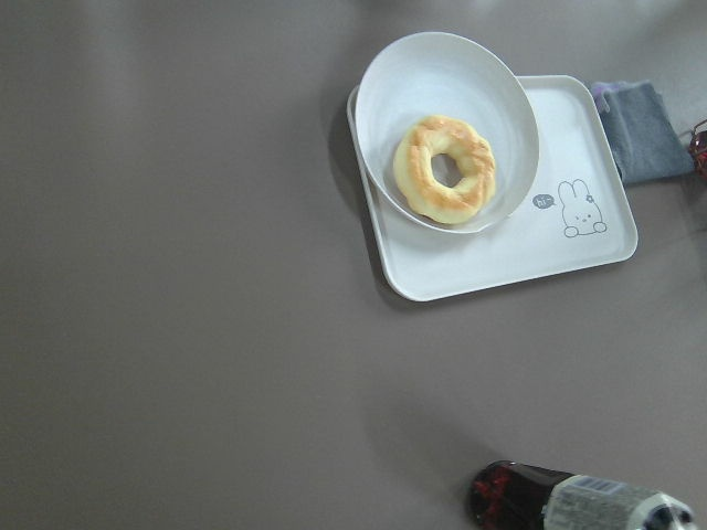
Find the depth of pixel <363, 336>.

About 17.5 in

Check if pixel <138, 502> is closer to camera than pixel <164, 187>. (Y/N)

Y

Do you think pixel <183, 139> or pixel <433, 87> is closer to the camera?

Pixel <183, 139>

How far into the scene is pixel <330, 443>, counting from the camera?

About 16.2 in

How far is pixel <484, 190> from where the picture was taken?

About 19.3 in

